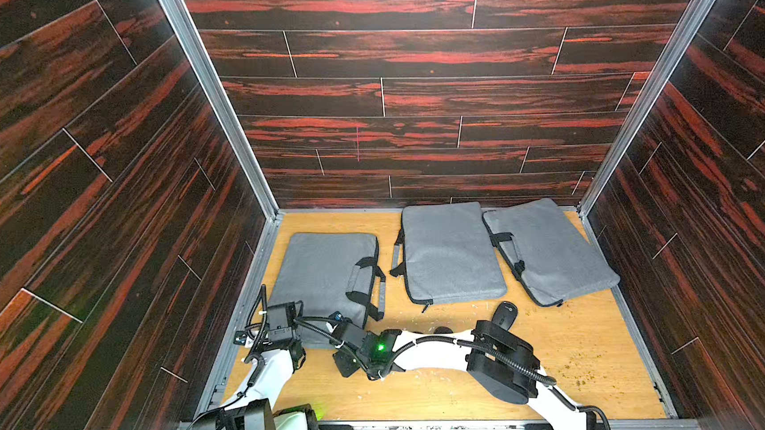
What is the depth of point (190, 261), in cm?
81.4
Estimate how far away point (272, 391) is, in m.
0.559
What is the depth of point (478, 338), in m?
0.554
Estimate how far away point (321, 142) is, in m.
1.009
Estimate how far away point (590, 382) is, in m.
0.840
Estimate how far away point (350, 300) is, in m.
0.921
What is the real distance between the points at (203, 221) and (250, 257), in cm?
29.7
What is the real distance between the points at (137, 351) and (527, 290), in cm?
95.5
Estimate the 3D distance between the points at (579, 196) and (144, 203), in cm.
129.4
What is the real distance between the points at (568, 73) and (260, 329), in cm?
98.2
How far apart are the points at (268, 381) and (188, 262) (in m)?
0.469
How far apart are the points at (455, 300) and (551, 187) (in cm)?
56.6
